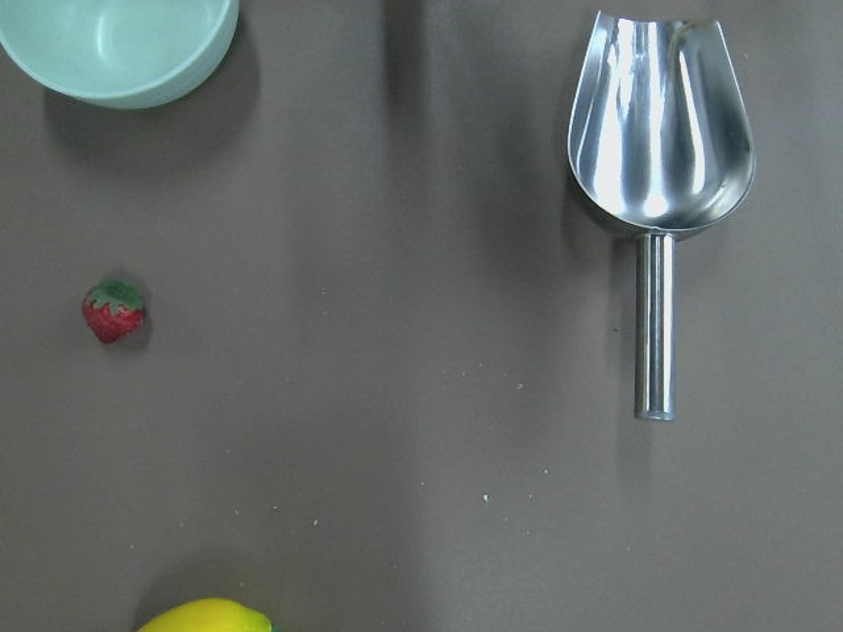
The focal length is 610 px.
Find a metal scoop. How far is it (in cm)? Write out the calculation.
Pixel: (660, 138)
Opposite edges: (607, 223), (749, 186)
Apparent span = sqrt((749 - 607)^2 + (223 - 186)^2) = 147 px
Actual span ≈ 7.4 cm
Depth = focal length * actual span / apparent span = 610 * 7.4 / 147 = 30.7 cm
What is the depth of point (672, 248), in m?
0.309
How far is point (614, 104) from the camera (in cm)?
34.2
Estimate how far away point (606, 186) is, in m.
0.332
